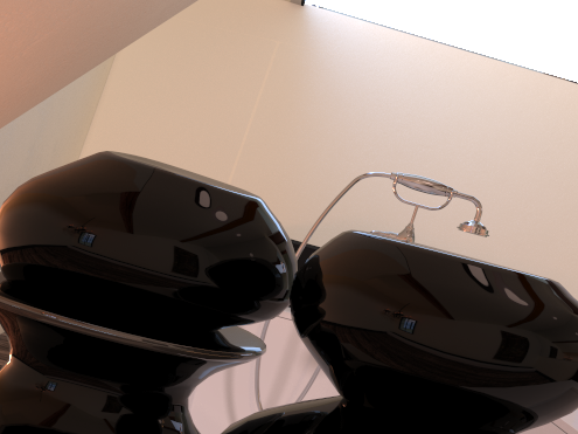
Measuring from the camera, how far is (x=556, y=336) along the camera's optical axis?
1.07 ft

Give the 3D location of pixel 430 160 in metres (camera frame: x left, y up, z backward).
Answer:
(-0.72, 0.29, -5.24)

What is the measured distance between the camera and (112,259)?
38cm

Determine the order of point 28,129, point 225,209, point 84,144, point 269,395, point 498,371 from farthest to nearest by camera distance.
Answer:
point 84,144 → point 28,129 → point 269,395 → point 225,209 → point 498,371

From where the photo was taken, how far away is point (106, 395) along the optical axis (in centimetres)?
40

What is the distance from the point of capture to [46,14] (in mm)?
2148

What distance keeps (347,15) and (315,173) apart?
83 centimetres

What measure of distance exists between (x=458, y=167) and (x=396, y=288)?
196 inches

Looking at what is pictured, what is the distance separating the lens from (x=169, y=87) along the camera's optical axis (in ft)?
17.2

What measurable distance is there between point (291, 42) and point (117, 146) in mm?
1014

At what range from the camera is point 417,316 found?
32 centimetres

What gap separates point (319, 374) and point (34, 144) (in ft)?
7.73

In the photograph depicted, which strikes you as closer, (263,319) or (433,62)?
(263,319)

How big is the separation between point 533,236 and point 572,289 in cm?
34

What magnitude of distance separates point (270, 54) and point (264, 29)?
13 cm

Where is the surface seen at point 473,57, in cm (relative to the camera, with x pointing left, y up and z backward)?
(-95, 82, -525)

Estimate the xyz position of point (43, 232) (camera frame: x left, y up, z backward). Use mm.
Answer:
(88, -5, -384)

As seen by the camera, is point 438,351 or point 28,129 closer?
point 438,351

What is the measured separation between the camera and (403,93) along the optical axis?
525 cm

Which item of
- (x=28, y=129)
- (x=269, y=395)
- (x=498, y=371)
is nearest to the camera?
(x=498, y=371)

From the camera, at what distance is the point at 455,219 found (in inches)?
206

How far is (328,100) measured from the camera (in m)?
5.24

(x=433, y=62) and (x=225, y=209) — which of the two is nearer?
(x=225, y=209)
